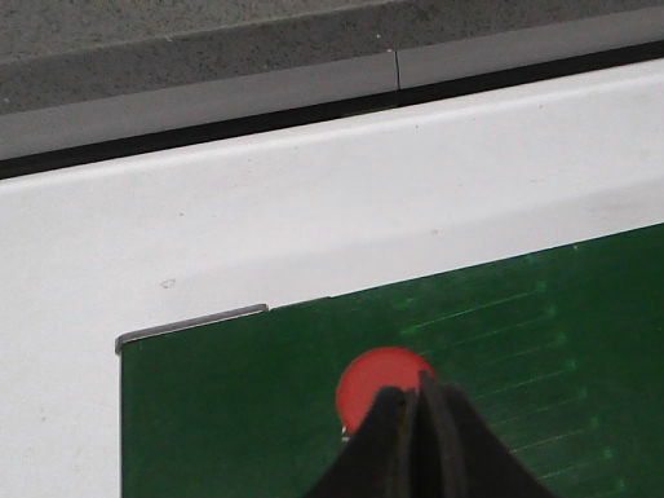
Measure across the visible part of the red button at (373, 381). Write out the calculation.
Real size: about 4.4 cm
Opposite edges: (337, 407), (414, 353)
Apparent size = sqrt((414 - 337)^2 + (407 - 353)^2) = 94 px
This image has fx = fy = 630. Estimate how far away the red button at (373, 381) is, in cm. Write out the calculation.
Depth = focal length * real size / apparent size = 630 * 4.4 / 94 = 29.5 cm
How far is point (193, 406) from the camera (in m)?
0.309
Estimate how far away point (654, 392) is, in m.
0.301
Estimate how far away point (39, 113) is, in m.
0.429
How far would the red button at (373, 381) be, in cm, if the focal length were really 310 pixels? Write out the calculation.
Depth = focal length * real size / apparent size = 310 * 4.4 / 94 = 14.5 cm
